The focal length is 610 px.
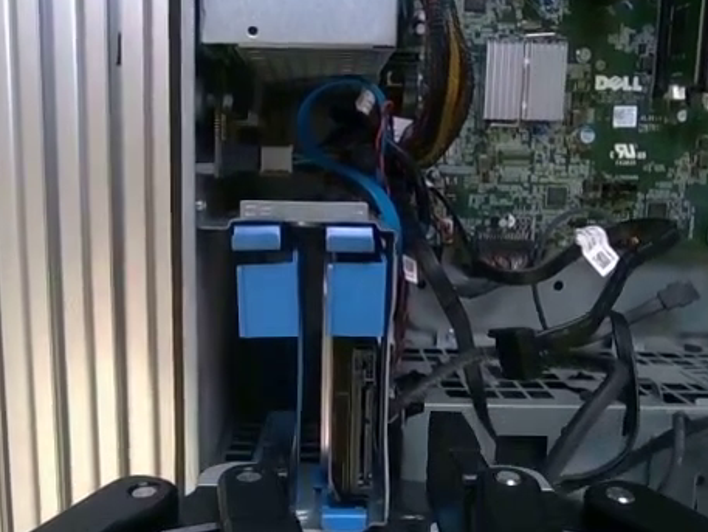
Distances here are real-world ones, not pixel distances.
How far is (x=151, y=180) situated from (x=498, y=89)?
0.204 metres

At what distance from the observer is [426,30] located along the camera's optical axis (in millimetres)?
259

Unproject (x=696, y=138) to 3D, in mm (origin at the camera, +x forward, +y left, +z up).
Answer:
(350, -191, 71)

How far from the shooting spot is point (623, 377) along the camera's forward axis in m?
0.292

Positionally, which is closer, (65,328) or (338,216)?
(338,216)

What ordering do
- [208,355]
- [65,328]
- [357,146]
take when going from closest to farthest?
[208,355] < [357,146] < [65,328]

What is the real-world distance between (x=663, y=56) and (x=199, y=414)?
0.300 metres

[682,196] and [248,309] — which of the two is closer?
[248,309]

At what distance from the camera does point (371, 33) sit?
0.632ft

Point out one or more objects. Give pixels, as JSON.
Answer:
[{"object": "blue cable", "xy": [304, 114]}]

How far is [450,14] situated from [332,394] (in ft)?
0.533

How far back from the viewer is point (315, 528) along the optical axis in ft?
0.745

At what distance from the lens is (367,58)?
0.211 meters

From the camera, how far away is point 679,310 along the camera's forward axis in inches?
14.79

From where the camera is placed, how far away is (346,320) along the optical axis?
0.217 meters

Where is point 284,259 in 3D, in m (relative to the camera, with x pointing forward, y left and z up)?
(0.215, 0.025, 0.002)

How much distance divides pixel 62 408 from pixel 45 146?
0.165 meters

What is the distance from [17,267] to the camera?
359 mm
